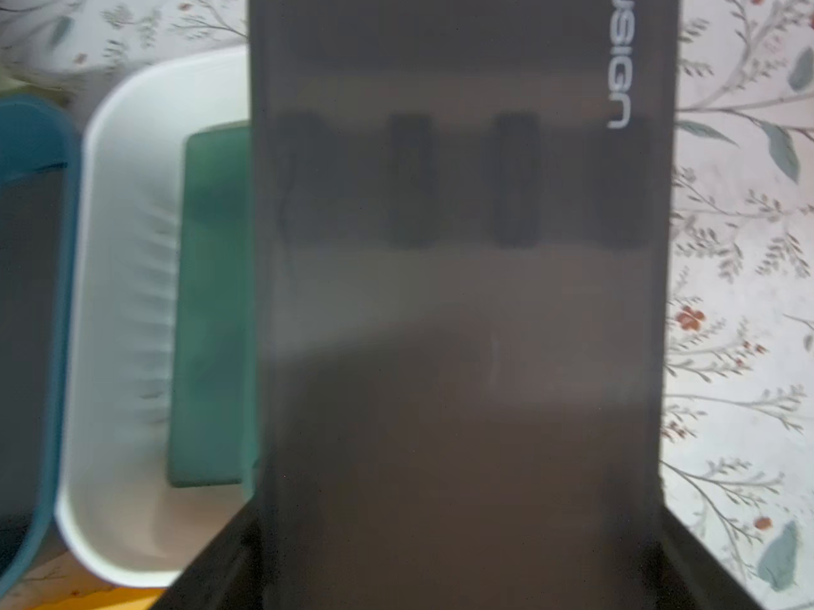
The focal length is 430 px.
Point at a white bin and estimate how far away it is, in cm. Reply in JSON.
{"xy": [135, 525], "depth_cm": 20.9}
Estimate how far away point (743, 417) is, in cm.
23.6
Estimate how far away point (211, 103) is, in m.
0.260
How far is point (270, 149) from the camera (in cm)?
7.1
